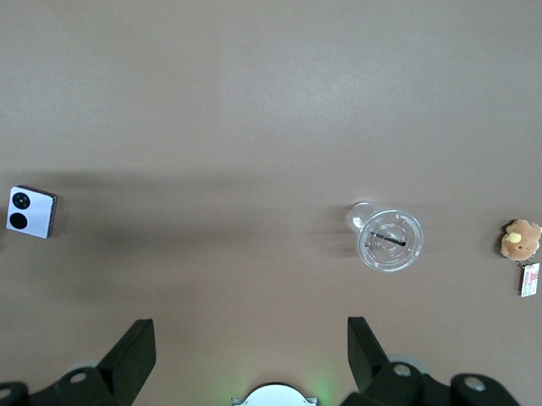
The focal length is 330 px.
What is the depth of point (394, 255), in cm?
49.5
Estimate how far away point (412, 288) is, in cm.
65.7
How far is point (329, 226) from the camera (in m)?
0.625
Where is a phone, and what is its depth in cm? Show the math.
Location: (32, 206)
Opposite edges: (27, 234), (35, 188)
Size in pixels = √((35 − 27)² + (234 − 188)²) = 47 px
Actual size ≈ 8.8 cm
Depth = focal length × actual size / size in pixels = 330 × 8.8 / 47 = 61.8 cm
